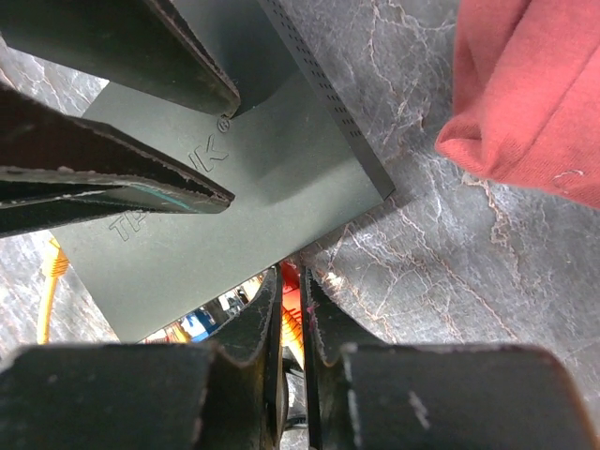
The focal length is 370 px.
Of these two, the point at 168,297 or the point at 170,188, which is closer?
the point at 170,188

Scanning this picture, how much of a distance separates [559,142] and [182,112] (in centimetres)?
12.1

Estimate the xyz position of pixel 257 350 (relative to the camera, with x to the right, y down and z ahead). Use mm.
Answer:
(-8, 24, 70)

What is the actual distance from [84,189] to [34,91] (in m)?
0.171

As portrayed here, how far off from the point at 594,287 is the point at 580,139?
0.219 feet

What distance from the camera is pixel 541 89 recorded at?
3.33 inches

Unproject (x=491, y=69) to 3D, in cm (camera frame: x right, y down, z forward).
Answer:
(4.9, -4.0, 9.3)

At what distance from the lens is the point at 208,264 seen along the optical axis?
0.154m

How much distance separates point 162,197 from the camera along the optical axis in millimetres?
96

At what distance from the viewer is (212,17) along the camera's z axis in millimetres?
124

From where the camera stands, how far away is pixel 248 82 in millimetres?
126

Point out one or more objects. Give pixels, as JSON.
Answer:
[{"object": "red plug", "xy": [294, 314]}]

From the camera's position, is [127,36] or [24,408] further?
[127,36]

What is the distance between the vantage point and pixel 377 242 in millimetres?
149

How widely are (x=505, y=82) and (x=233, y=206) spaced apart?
0.316 ft

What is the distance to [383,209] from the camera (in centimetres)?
14.4

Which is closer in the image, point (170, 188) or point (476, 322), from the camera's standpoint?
point (170, 188)

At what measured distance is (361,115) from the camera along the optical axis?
0.453 ft
